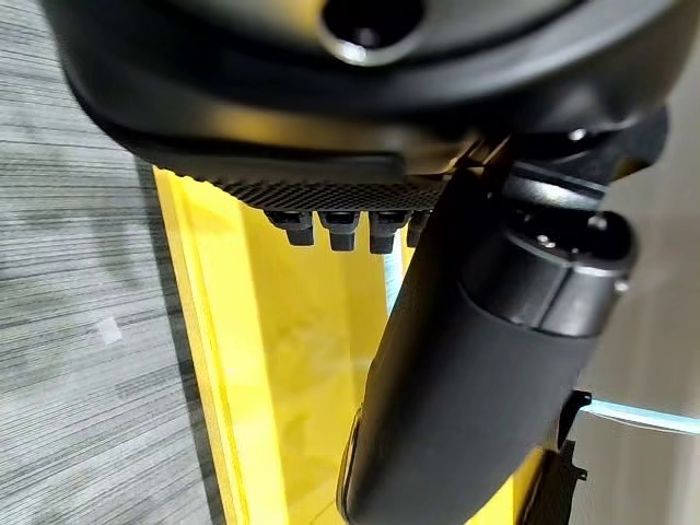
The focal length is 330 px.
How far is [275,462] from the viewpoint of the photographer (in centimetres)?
59.8

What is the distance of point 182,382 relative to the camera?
64.3 cm

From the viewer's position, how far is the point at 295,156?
0.060 meters

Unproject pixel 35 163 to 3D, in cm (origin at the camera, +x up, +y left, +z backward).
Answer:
(16.8, 47.5, -47.0)

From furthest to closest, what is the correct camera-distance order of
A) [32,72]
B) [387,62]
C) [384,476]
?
[32,72]
[384,476]
[387,62]

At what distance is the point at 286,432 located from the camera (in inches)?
24.02

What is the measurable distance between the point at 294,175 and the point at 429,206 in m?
0.041

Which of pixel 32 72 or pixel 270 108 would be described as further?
pixel 32 72

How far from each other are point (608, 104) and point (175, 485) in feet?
2.768

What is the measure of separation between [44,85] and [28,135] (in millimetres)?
76

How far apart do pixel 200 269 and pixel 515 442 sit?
0.480m

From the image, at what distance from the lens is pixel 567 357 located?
2.23 inches

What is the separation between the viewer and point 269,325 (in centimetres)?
55.9

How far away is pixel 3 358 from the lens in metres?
0.462

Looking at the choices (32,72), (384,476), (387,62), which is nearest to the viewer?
(387,62)

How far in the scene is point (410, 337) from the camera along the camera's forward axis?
64mm

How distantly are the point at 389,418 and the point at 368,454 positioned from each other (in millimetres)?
13

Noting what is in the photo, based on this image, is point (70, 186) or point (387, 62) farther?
point (70, 186)

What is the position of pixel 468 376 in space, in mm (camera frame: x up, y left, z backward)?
(-18, -19, -60)

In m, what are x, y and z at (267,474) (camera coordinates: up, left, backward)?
(-0.343, 0.172, -0.586)

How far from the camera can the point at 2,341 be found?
45.9 cm

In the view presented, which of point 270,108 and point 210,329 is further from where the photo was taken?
point 210,329

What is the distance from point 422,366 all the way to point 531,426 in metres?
0.025
